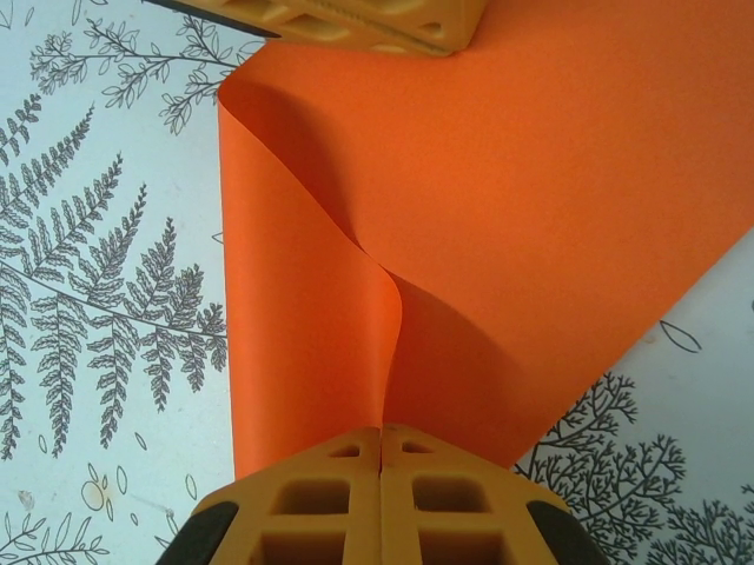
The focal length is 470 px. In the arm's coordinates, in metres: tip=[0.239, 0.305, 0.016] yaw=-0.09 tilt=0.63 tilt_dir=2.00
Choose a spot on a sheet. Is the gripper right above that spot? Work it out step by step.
Sheet: pixel (542, 224)
Spot straight below the gripper: (384, 447)
Error right in the picture ~ 0.032 m
Error up in the picture ~ 0.044 m
Picture right, in the arm's axes = (cos(yaw), sin(yaw)) = (cos(-0.09), sin(-0.09)) = (0.996, -0.090)
Picture up, in the arm's axes = (-sin(yaw), cos(yaw)) = (0.090, 0.996)
Move = error right * picture right + error up * picture up = 0.032 * (0.996, -0.090) + 0.044 * (0.090, 0.996) = (0.036, 0.041) m
New position = tip + move = (0.239, 0.305) + (0.036, 0.041) = (0.275, 0.346) m
Distance to move = sqrt(0.036**2 + 0.041**2) = 0.055 m
Lined up (within 0.02 m)? 0.055 >= 0.02, so no
